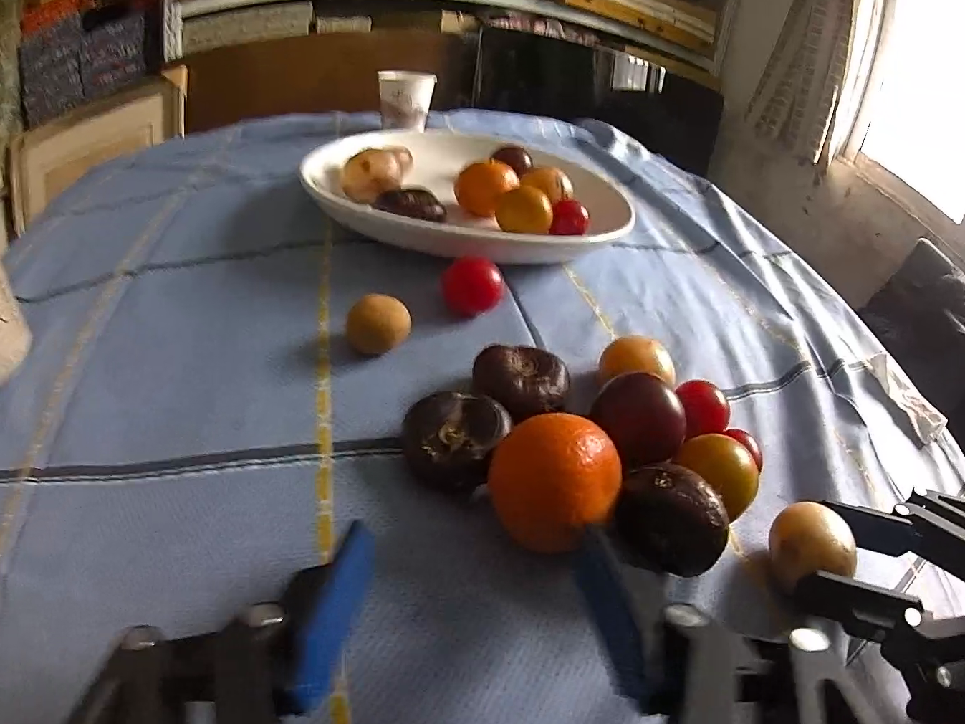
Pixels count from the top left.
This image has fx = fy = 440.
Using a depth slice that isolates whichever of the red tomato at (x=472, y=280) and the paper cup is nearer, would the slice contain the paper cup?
no
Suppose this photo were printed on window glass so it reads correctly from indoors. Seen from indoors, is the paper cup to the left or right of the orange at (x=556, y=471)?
left
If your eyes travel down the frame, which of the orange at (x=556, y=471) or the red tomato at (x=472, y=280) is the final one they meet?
the orange
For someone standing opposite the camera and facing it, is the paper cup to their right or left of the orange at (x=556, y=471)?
right
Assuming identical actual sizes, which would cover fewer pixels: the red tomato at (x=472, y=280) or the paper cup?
the paper cup
